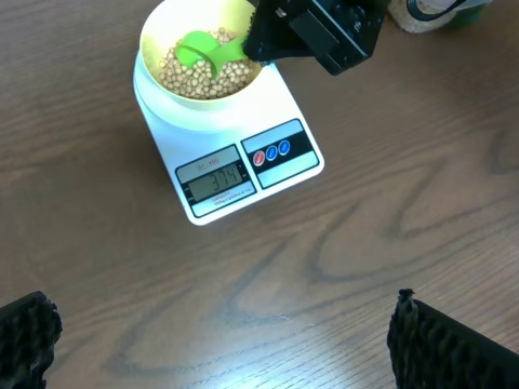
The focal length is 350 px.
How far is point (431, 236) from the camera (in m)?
0.361
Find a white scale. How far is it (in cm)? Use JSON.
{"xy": [240, 151], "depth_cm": 35.8}
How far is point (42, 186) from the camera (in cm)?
36.6
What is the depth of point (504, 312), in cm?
34.4
